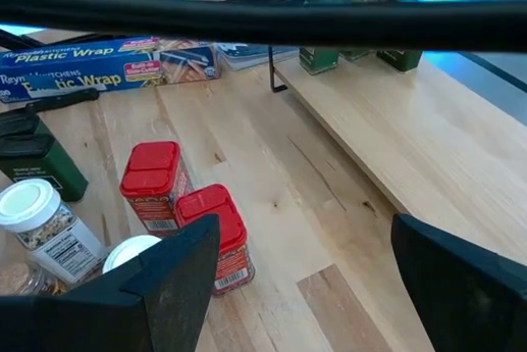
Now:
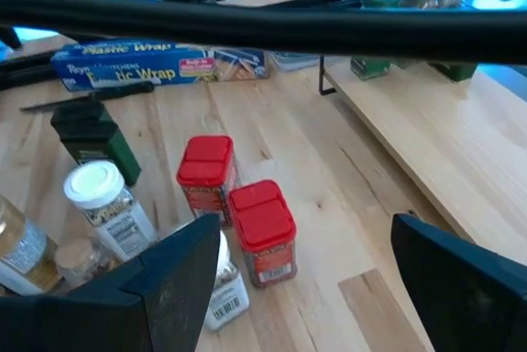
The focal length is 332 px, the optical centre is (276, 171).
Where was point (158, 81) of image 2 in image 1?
[103, 87]
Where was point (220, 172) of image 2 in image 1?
[166, 180]
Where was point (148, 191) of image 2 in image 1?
[96, 205]
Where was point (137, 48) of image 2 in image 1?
[76, 53]
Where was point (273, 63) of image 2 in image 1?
[224, 63]
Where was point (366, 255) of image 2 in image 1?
[324, 252]
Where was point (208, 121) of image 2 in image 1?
[158, 127]
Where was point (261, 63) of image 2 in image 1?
[211, 63]
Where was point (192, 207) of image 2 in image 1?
[141, 218]
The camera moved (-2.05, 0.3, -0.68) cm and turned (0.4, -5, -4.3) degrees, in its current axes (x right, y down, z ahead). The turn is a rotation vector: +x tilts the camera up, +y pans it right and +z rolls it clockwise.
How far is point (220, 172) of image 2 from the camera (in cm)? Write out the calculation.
Match in image 1: (166, 180)
Lens distortion: small
With the camera's turn undone = (166, 180) rotated by (-0.4, 5, 4.3) degrees = (197, 175)
Disparity in x = 197 − 220 = -23 px
Pixels from centre = 197 − 276 = -79 px
Depth = (focal length × move right − pixels from centre × move ahead) / disparity = (332 × (-2.05) − (-79) × (-0.68)) / (-23) = (-680.6 − 53.72) / (-23) = -734.32 / (-23) = 31.9 cm
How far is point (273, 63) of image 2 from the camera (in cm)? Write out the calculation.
Match in image 1: (224, 63)
Lens distortion: small
With the camera's turn undone = (224, 63) rotated by (-0.4, 5, 4.3) degrees = (261, 64)
Disparity in x = 261 − 273 = -12 px
Pixels from centre = 261 − 276 = -15 px
Depth = (focal length × move right − pixels from centre × move ahead) / disparity = (332 × (-2.05) − (-15) × (-0.68)) / (-12) = (-680.6 − 10.2) / (-12) = -690.8 / (-12) = 57.6 cm
